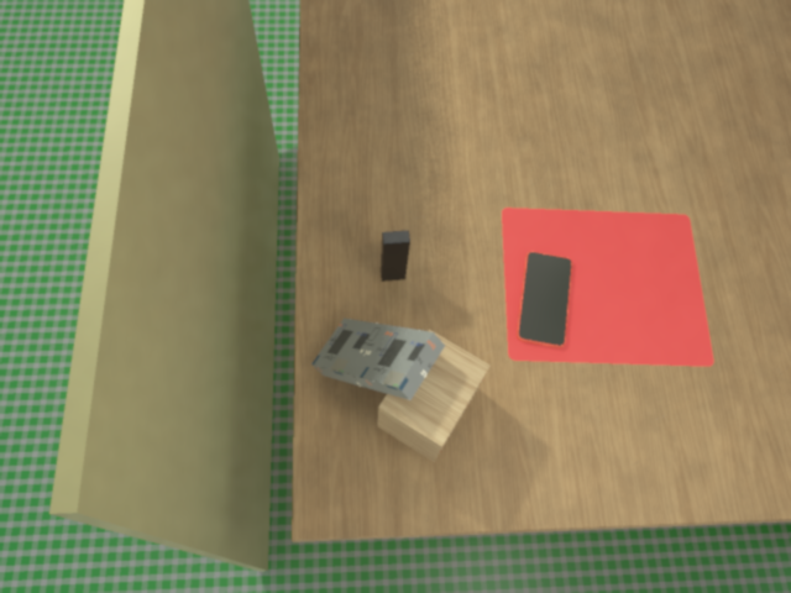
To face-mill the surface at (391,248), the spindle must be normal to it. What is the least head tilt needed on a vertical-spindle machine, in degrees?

89

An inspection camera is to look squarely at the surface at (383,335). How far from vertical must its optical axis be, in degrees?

46

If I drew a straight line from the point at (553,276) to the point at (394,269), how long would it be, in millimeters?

258

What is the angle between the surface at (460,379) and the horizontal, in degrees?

0

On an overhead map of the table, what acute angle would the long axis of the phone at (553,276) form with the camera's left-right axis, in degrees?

80

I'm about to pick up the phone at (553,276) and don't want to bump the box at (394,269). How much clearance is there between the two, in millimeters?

185

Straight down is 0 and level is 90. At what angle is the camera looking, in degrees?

23

